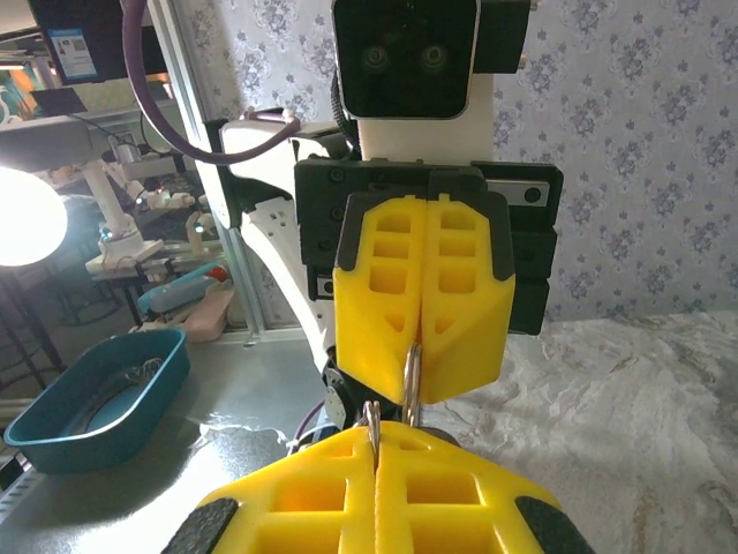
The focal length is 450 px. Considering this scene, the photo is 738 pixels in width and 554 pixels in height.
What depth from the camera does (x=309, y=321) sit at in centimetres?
45.8

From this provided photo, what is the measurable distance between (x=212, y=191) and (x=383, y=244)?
443 mm

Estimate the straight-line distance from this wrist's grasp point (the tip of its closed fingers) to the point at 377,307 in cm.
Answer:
3.6

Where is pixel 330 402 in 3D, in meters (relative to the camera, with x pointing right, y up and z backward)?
(-0.040, -0.124, -0.447)

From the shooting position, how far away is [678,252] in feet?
2.226

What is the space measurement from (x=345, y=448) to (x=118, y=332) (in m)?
3.053

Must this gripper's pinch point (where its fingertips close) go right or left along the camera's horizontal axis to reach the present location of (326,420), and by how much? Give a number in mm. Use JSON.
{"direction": "left", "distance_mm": 57}

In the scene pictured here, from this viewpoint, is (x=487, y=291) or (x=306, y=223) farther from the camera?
(x=306, y=223)

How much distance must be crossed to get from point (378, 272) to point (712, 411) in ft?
1.757

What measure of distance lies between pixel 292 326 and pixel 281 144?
491 millimetres

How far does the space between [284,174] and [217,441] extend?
36.9 cm

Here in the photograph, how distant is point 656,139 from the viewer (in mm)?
617

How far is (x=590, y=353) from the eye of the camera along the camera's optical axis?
60.8 cm

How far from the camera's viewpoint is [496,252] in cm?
12.9

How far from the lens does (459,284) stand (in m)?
0.126

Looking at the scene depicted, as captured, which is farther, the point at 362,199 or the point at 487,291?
the point at 362,199

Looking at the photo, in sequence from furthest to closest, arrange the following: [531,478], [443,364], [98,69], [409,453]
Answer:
[98,69], [531,478], [443,364], [409,453]

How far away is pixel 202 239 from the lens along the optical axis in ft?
3.950

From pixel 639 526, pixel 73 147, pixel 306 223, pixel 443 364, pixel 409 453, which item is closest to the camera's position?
pixel 409 453

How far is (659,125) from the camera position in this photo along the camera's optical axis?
23.98 inches

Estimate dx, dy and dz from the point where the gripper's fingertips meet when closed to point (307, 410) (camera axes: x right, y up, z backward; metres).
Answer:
(-0.085, -0.141, -0.504)

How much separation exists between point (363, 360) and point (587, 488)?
0.412 metres

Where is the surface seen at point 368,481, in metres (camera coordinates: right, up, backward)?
(0.000, -0.031, -0.068)

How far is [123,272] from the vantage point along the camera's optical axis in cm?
123.1

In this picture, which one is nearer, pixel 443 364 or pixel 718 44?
pixel 443 364

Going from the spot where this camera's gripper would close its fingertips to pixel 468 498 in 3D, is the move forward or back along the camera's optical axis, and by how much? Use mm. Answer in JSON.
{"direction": "back", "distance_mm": 23}

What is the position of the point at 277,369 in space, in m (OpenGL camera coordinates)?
(-0.143, -0.142, -0.692)
